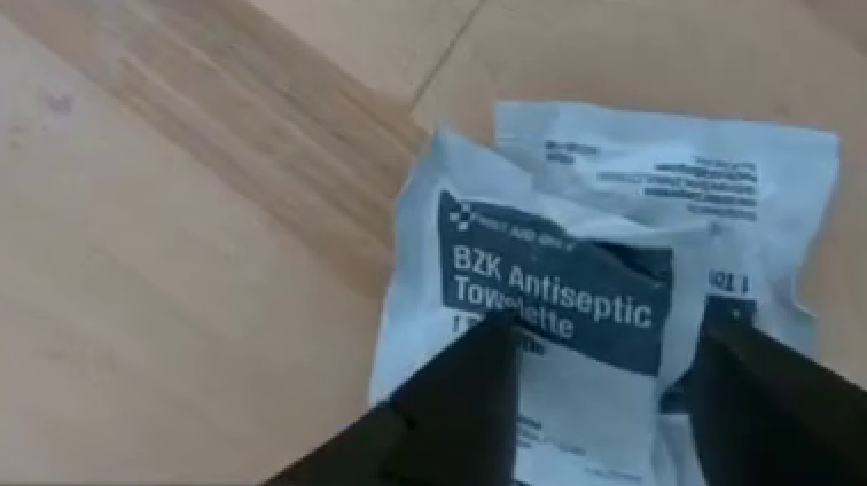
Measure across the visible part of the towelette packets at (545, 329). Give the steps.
Real size: about 4.4 cm
Edge pixels: (394, 275), (679, 377)
Apparent size = sqrt((679 - 394)^2 + (377 - 275)^2) = 303 px
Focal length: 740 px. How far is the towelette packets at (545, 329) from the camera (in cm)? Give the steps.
Distance = focal length * real size / apparent size = 740 * 4.4 / 303 = 10.7 cm
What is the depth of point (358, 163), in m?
0.113
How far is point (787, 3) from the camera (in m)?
0.107
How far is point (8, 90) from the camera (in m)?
0.114
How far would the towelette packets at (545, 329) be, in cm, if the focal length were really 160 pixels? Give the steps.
Distance = focal length * real size / apparent size = 160 * 4.4 / 303 = 2.3 cm
